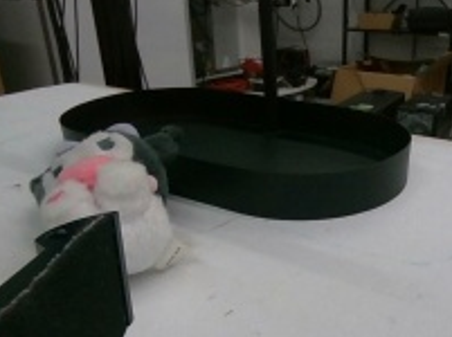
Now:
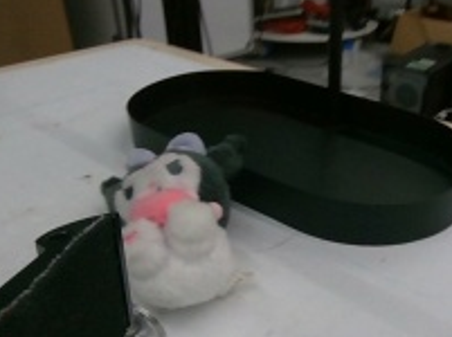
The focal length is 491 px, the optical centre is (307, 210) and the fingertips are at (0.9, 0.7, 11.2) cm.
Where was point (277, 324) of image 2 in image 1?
[220, 289]
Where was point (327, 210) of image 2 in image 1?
[268, 189]
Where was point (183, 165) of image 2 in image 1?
[115, 141]
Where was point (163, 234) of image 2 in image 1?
[92, 194]
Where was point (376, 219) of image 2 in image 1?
[319, 191]
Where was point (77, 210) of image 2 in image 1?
[6, 213]
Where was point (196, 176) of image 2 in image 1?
[129, 151]
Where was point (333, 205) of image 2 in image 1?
[275, 181]
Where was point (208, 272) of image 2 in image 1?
[142, 233]
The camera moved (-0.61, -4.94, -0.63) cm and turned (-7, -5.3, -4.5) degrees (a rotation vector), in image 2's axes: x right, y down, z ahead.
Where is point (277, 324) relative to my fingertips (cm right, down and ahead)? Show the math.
In image 1: (220, 289)
Lens distortion: small
With the camera's turn undone = (220, 289) rotated by (7, 5.3, 4.5) degrees = (263, 223)
Parallax in y = 223 - 324 = -101 px
Pixels from centre = 223 - 210 = 13 px
Depth = (focal length * move down - pixels from centre * move ahead) / parallax = (491 * (-4.94) - 13 * (-0.63)) / (-101) = (-2425.54 - (-8.19)) / (-101) = -2417.35 / (-101) = 23.9 cm
Right of the camera = (x - centre x) * depth / focal length = (277 - 307) * 23.9 / 491 = -1.5 cm
Down from the camera = (y - centre y) * depth / focal length = (324 - 210) * 23.9 / 491 = 5.5 cm
Offset = (right, down, depth) - fingertips = (-1.5, 5.5, 23.9) - (0.9, 0.7, 11.2) = (-2.4, 4.8, 12.7) cm
Would the fingertips close on that exact spot? no
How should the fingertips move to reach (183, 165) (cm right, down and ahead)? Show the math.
In image 1: (115, 141)
Lens distortion: small
With the camera's turn undone = (115, 141) rotated by (7, 5.3, 4.5) degrees = (170, 68)
Parallax in y = 68 - 165 = -97 px
Pixels from centre = 68 - 210 = -142 px
Depth = (focal length * move down - pixels from centre * move ahead) / parallax = (491 * (-4.94) - (-142) * (-0.63)) / (-97) = (-2425.54 - 89.46) / (-97) = -2515 / (-97) = 25.9 cm
Right of the camera = (x - centre x) * depth / focal length = (183 - 307) * 25.9 / 491 = -6.5 cm
Down from the camera = (y - centre y) * depth / focal length = (165 - 210) * 25.9 / 491 = -2.4 cm
Offset = (right, down, depth) - fingertips = (-6.5, -2.4, 25.9) - (0.9, 0.7, 11.2) = (-7.4, -3.1, 14.7) cm
Would the fingertips close on that exact spot? no
